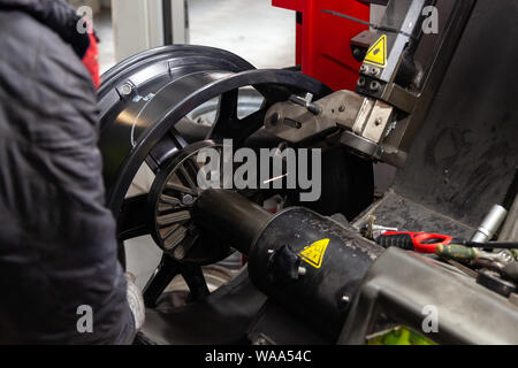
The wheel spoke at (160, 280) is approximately 0.04 m in width.
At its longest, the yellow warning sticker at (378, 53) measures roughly 0.06 m.
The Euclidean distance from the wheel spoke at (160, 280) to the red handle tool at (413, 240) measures 0.56 m.
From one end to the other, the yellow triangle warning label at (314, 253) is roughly 0.05 m.
